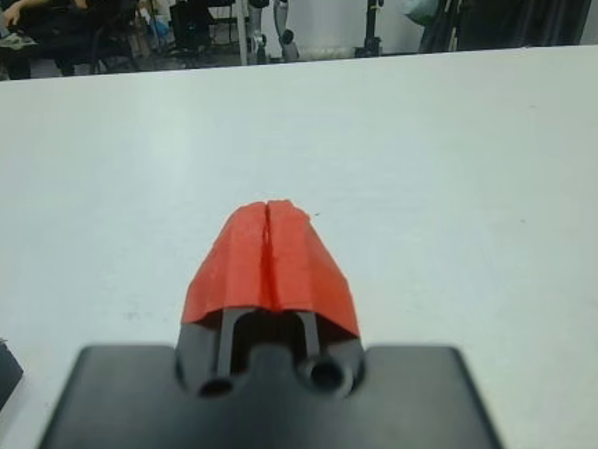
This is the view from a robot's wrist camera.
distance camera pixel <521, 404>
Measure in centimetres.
Approx. 14.4 centimetres
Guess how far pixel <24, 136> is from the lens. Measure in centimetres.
Approx. 42.5 centimetres
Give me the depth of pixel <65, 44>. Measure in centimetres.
Approx. 232.1 centimetres
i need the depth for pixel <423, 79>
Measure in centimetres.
Approx. 53.3 centimetres
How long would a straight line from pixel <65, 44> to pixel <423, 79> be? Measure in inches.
Approx. 97.6 inches
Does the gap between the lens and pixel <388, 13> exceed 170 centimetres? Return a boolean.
True
